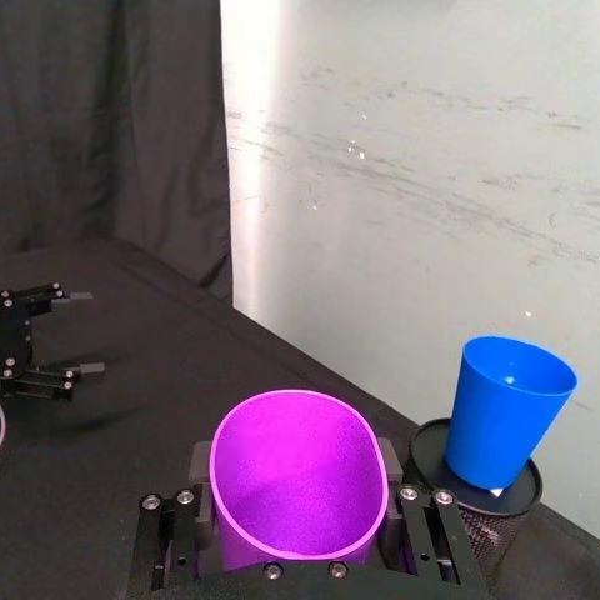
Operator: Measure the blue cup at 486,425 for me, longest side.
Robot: 3.8 inches
